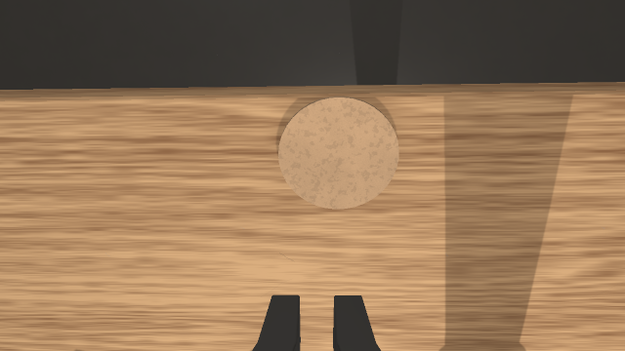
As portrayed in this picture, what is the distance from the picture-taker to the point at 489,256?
0.318 metres

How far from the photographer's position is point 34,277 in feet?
1.116

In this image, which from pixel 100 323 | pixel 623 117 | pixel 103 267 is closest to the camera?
pixel 623 117

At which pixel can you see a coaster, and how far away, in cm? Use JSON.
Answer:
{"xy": [338, 152], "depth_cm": 27.9}

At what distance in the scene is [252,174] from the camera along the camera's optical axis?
0.292 metres

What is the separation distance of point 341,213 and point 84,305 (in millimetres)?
250

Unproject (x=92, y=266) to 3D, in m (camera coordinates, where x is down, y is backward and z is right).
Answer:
(0.078, -0.333, -0.188)

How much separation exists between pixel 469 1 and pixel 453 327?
86.2 centimetres

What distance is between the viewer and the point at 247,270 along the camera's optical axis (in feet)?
1.085

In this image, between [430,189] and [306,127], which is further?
[430,189]

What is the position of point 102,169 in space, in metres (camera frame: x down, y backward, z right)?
(-0.005, -0.294, -0.159)

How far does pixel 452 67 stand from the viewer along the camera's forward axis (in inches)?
40.13

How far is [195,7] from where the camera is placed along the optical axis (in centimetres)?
97.5

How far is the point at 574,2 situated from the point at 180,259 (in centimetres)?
108.8

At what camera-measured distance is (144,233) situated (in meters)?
0.318

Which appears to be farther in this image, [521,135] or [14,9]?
[14,9]

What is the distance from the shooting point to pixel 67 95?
0.913ft

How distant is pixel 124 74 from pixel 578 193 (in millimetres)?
1075
